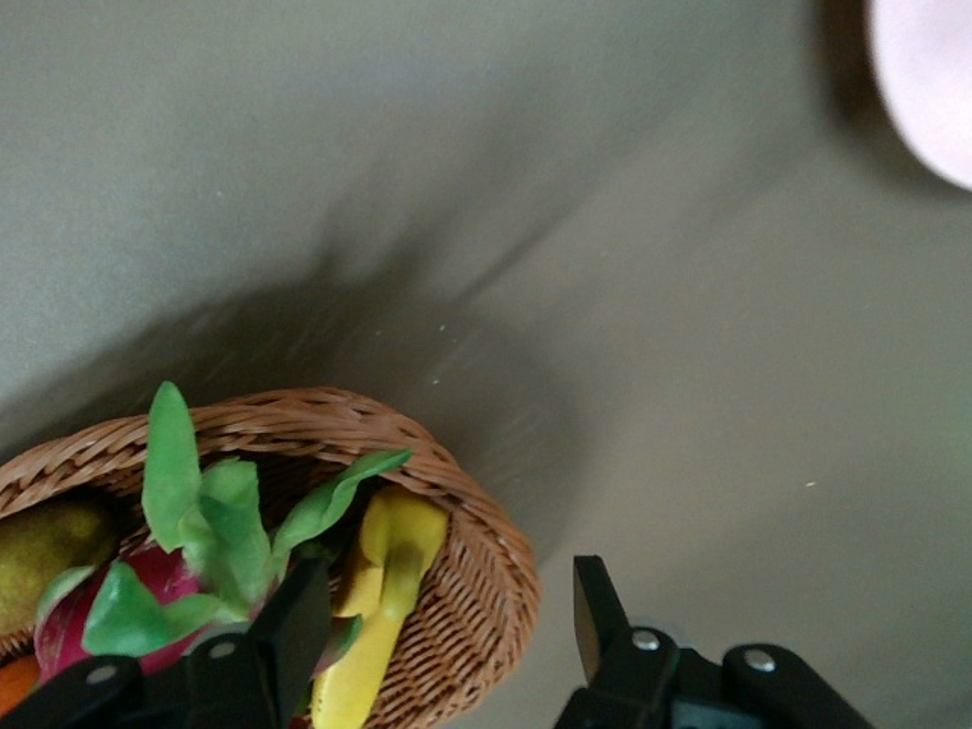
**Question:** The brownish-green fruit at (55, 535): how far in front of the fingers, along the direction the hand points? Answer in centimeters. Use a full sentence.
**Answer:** Moving straight along its axis, the tool tip reaches the level of the brownish-green fruit at (55, 535) after 9.0cm.

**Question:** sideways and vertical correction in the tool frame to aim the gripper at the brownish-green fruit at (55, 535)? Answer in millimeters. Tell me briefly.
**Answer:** You'd move 178mm to the left and 24mm down.

